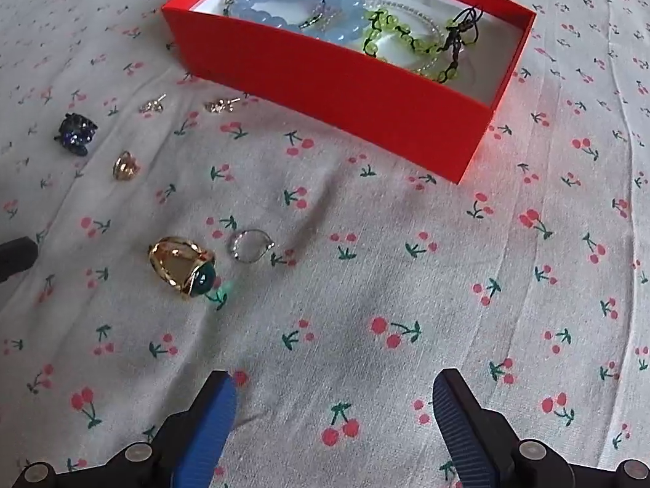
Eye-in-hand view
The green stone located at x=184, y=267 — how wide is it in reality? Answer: 2.0 cm
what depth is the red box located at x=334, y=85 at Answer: 15.4 cm
